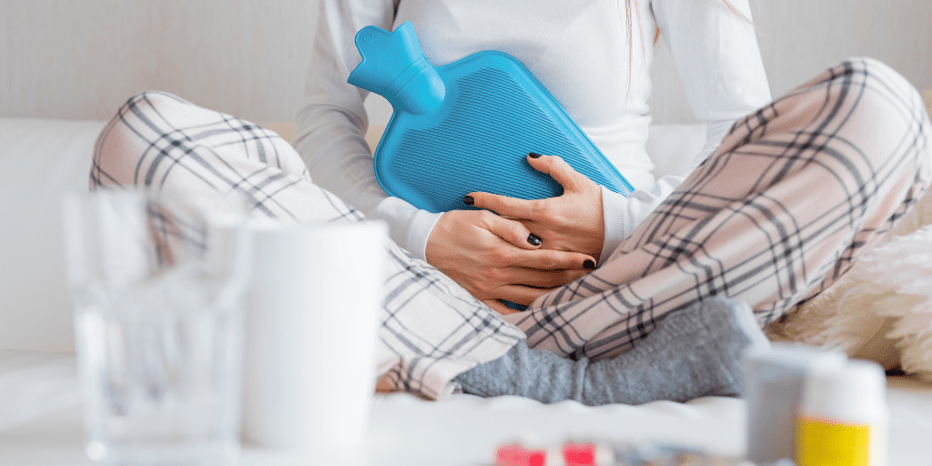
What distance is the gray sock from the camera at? 685mm.
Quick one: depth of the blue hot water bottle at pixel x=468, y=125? 933mm.
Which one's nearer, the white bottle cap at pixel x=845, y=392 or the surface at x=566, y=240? The white bottle cap at pixel x=845, y=392.
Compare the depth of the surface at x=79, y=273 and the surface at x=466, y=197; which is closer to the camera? The surface at x=79, y=273.
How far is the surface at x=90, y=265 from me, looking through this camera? 427mm.
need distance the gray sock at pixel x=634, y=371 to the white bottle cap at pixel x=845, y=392 253mm.
